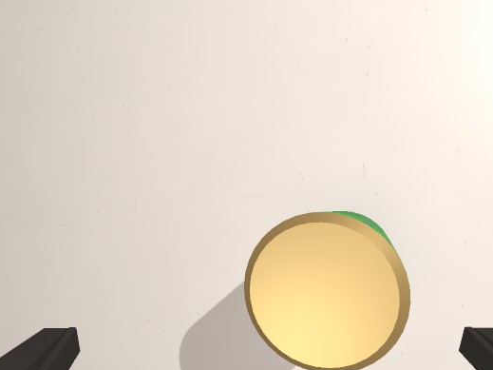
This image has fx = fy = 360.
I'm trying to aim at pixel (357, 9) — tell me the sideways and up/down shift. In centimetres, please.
Right 7.6 cm and up 11.8 cm
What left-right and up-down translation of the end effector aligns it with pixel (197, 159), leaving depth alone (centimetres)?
Left 3.8 cm and up 1.4 cm
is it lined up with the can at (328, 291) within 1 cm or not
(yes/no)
No
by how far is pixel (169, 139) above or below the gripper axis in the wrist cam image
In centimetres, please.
Up 2.9 cm
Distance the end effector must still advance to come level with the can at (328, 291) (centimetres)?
4.6 cm
